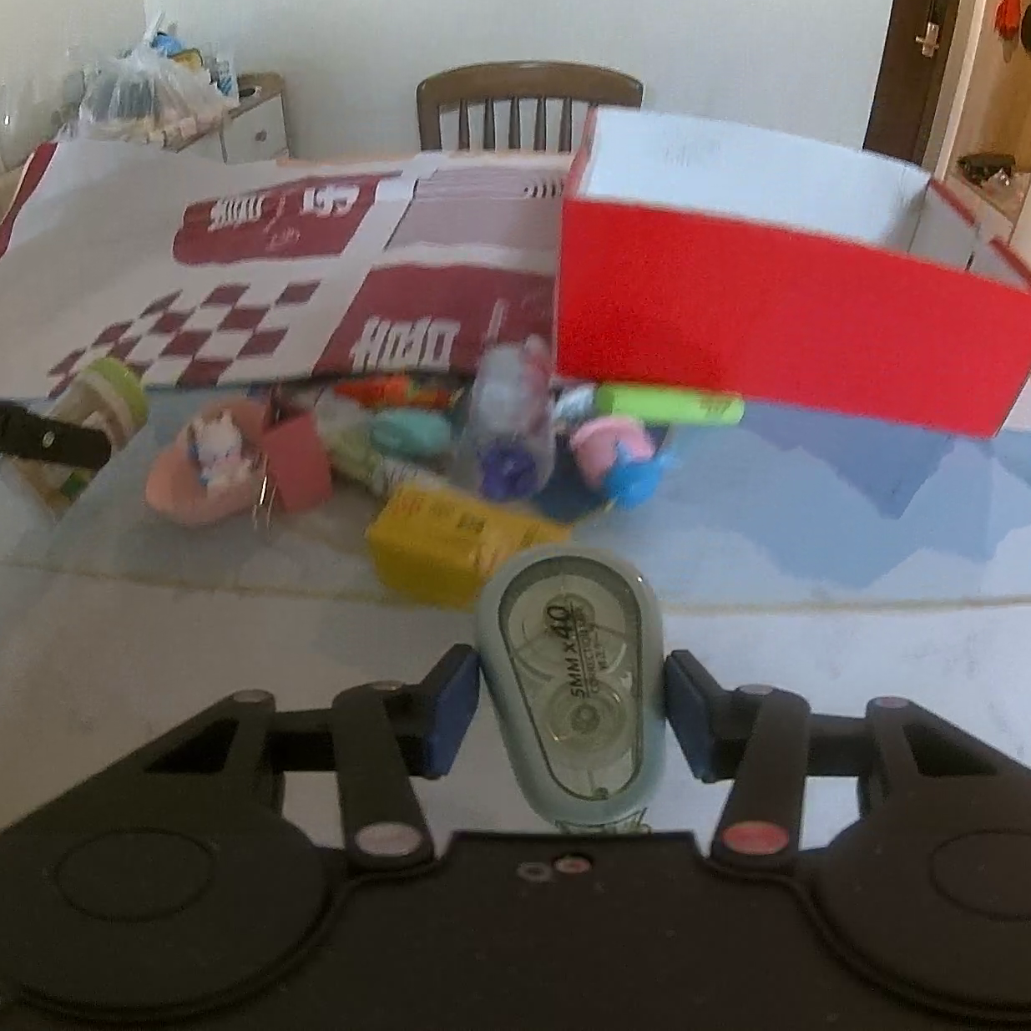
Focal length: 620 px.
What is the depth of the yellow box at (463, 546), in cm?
24.0
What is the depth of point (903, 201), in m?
0.410
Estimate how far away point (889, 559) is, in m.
0.269
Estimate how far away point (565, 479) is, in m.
0.292
